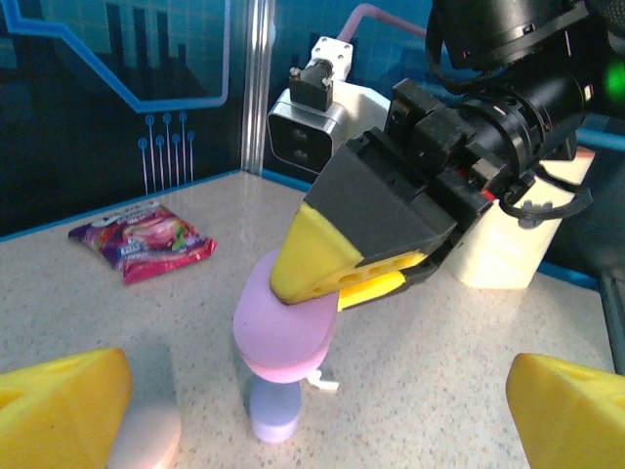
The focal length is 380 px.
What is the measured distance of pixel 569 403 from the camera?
0.068 m

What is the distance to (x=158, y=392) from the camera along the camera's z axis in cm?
31.9

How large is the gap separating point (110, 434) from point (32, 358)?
1.079ft

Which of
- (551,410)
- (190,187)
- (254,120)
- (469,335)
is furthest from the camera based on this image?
(254,120)

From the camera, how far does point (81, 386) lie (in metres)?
0.074

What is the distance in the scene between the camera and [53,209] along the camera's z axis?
1.876 feet

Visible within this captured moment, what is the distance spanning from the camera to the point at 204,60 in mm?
722

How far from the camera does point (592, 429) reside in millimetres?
64

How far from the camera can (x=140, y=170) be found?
682 millimetres

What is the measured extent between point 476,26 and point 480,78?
0.032 meters

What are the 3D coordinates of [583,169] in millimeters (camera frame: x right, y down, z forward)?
(336, -80, 466)

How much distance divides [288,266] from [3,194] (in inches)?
21.41

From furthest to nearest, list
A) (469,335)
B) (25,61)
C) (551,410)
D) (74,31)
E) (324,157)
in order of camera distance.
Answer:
1. (74,31)
2. (25,61)
3. (469,335)
4. (324,157)
5. (551,410)

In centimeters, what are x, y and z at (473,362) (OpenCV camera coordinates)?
(16.9, 13.6, 39.7)

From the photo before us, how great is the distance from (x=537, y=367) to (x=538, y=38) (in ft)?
0.558

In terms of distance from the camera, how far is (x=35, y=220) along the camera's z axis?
1.819 ft

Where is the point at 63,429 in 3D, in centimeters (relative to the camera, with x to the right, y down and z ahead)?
(-4.5, 3.6, 6.9)

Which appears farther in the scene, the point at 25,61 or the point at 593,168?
the point at 593,168

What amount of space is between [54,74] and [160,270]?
0.319 meters

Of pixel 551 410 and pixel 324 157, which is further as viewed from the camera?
pixel 324 157

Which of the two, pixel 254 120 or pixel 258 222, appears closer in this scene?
pixel 258 222

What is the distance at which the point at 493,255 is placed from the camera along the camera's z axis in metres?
0.512

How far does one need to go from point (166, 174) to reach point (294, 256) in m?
0.655
